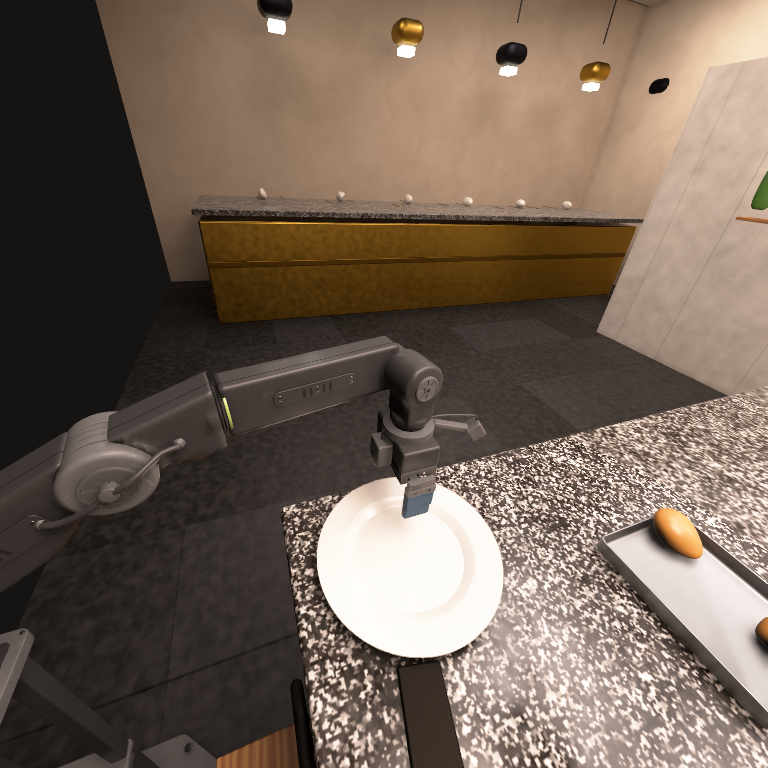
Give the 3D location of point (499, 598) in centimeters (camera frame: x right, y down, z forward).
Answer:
(14.7, 27.3, 43.8)

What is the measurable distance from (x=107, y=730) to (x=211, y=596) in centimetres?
76.9

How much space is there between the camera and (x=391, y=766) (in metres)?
0.322

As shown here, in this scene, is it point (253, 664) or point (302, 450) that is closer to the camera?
point (253, 664)

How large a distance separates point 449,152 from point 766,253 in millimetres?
3748

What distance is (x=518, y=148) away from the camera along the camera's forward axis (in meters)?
5.141

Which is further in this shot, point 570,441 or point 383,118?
point 383,118

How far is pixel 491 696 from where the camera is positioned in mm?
370

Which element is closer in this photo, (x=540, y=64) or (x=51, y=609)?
(x=51, y=609)

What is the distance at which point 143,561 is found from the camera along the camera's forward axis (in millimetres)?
1433

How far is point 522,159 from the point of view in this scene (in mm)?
5250

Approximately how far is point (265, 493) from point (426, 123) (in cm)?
500.5

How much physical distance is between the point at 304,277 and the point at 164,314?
1515mm

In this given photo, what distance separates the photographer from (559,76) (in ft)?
15.797

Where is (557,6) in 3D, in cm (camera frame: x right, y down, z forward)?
(220.2, -479.0, 437.1)

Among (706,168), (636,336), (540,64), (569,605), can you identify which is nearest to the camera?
(569,605)

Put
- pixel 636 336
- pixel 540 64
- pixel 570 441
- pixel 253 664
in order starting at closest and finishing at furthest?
pixel 570 441
pixel 253 664
pixel 636 336
pixel 540 64

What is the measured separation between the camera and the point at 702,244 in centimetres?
290.1

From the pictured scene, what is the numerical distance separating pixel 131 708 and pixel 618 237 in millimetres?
6139

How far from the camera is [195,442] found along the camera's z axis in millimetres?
344

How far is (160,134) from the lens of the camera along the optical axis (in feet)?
12.164

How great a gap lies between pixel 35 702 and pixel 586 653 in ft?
2.439

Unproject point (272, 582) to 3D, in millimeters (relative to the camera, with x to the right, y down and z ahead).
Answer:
(-452, 804, 1395)
